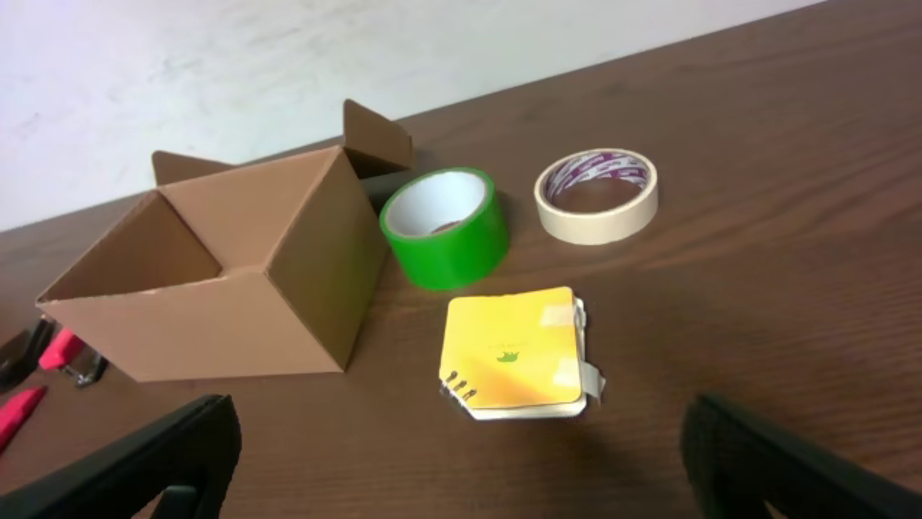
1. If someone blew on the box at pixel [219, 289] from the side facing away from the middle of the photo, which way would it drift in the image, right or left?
Right
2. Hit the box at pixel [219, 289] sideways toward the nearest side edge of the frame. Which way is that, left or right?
Left
